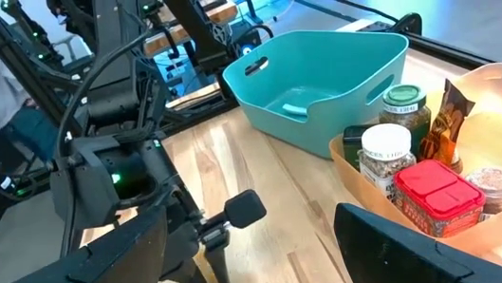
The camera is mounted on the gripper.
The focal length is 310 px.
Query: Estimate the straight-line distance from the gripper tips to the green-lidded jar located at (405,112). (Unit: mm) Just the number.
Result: 312
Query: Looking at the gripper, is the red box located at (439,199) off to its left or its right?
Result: right
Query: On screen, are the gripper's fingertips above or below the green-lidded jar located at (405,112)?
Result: below
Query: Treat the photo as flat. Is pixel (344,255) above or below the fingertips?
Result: below
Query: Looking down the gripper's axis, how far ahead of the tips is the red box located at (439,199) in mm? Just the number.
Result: 143
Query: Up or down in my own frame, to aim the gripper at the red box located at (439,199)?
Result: down
